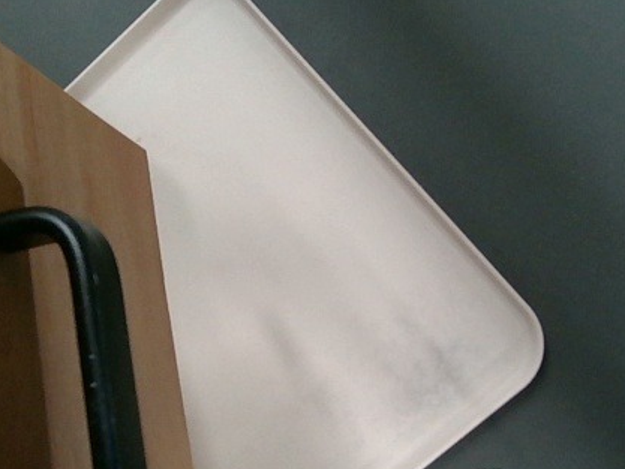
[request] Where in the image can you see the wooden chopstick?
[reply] not found
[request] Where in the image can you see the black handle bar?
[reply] [104, 372]
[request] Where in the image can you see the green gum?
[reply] no green gum in this image
